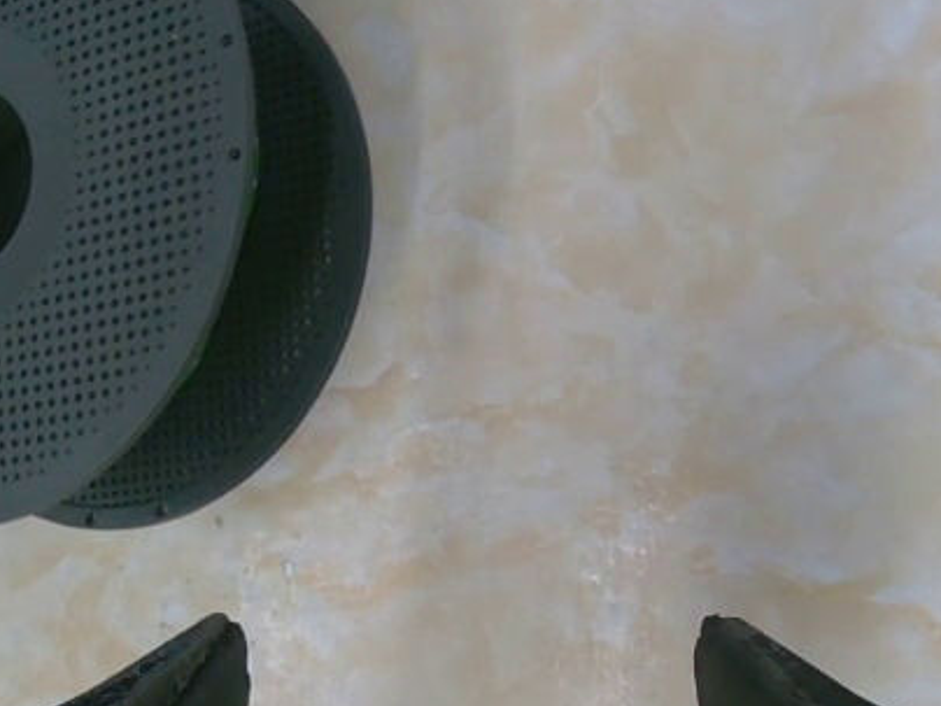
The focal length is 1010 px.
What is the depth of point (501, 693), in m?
0.294
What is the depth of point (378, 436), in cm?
31.1
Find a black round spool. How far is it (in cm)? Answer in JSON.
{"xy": [252, 387], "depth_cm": 32.3}
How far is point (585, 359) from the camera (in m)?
0.289
